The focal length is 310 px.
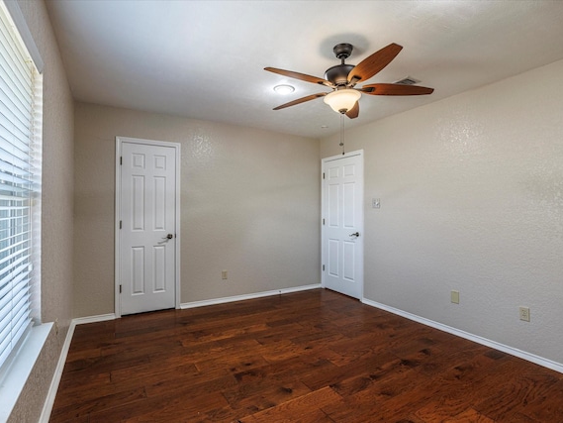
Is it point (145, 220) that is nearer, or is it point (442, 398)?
point (442, 398)

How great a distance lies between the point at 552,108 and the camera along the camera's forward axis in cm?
248

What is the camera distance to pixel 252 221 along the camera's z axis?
4607mm

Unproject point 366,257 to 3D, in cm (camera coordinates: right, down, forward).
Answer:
(118, 63, 428)

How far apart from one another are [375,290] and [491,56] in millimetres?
2879

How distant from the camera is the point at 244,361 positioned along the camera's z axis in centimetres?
267

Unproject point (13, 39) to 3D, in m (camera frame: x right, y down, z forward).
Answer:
(-1.25, -0.80, 1.49)

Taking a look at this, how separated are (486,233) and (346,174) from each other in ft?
6.88

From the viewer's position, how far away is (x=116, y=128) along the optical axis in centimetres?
376

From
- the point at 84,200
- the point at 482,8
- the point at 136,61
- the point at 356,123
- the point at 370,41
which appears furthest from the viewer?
the point at 356,123

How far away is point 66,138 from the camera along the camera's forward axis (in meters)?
2.96

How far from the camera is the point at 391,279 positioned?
154 inches

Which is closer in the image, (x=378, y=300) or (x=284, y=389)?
(x=284, y=389)

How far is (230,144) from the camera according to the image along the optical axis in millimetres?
4436

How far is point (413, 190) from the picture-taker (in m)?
3.64

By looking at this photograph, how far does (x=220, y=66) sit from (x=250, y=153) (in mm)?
1984

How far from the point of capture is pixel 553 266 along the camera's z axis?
2472 mm

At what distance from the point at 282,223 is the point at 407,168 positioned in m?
2.01

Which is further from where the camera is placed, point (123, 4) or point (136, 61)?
point (136, 61)

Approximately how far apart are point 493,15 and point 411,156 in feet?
6.10

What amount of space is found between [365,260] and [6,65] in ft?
13.0

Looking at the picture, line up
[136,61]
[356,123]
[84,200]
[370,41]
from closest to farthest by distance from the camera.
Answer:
[370,41]
[136,61]
[84,200]
[356,123]

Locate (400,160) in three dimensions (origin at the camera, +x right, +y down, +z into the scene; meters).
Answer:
(1.46, -0.62, 3.79)
